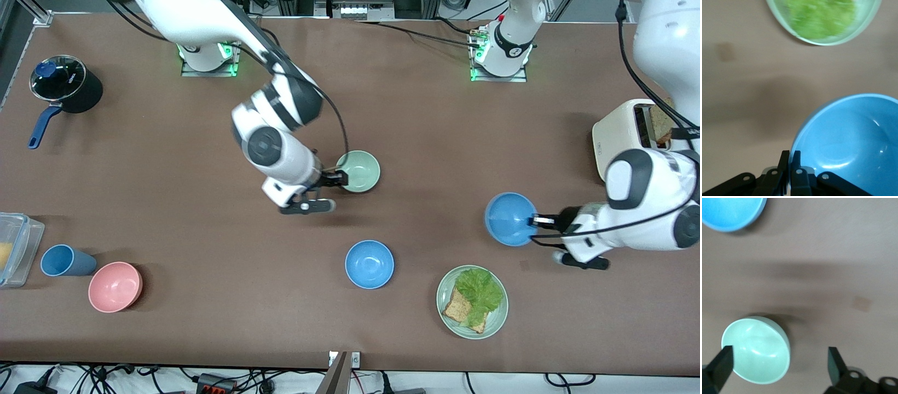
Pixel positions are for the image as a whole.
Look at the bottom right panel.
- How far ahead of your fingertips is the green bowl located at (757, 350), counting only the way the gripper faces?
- About 0.179 m.
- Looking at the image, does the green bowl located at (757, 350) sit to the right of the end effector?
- no
